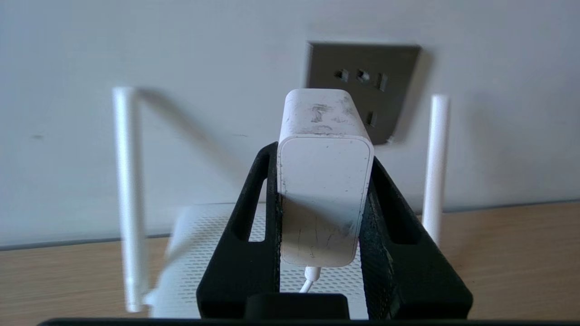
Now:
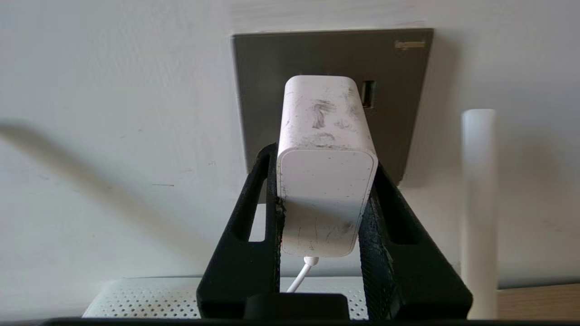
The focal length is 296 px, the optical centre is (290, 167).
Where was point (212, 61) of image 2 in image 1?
[290, 57]
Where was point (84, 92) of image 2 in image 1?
[204, 72]
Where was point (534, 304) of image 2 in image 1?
[465, 221]
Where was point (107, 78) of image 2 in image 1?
[222, 64]
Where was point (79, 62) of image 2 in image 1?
[206, 54]
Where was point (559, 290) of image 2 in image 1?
[480, 213]
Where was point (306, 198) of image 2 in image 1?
moved
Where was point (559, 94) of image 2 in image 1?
[486, 86]
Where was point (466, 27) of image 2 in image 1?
[439, 45]
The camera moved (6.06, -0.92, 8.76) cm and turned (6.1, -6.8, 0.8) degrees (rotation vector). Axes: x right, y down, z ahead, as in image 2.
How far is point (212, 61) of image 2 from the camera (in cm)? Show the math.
In image 1: (290, 57)
Lens distortion: small
Corrected for the turn = (290, 57) rotated by (-6.1, 6.8, -0.8) degrees = (323, 91)
Disparity in x = 323 - 212 = 111 px
Pixels from centre = 323 - 290 = 33 px
Depth = (focal length × move right - pixels from centre × move ahead) / disparity = (296 × 6.06 - 33 × 8.76) / 111 = (1793.76 - 289.08) / 111 = 1504.68 / 111 = 13.6 cm
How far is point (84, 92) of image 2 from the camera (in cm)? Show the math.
In image 1: (204, 72)
Lens distortion: small
Corrected for the turn = (204, 72) rotated by (-6.1, 6.8, -0.8) degrees = (242, 109)
Disparity in x = 242 - 84 = 158 px
Pixels from centre = 242 - 290 = -48 px
Depth = (focal length × move right - pixels from centre × move ahead) / disparity = (296 × 6.06 - (-48) × 8.76) / 158 = (1793.76 - (-420.48)) / 158 = 2214.24 / 158 = 14.0 cm
